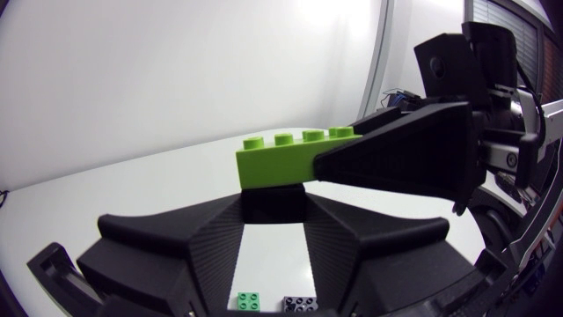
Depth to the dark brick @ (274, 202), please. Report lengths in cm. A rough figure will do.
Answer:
10 centimeters
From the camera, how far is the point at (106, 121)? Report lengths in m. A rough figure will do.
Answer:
0.42 meters
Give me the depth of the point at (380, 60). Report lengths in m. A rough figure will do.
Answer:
0.74 meters
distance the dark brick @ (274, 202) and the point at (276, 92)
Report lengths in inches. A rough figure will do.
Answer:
28 inches
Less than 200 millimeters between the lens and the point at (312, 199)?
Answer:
yep
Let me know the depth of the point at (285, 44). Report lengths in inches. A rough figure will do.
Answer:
28 inches
